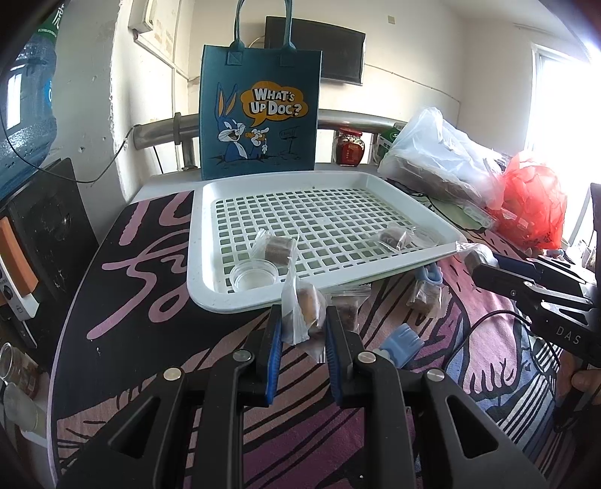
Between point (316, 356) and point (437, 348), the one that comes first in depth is point (316, 356).
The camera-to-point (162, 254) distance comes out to 23.3cm.
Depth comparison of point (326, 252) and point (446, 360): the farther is point (326, 252).
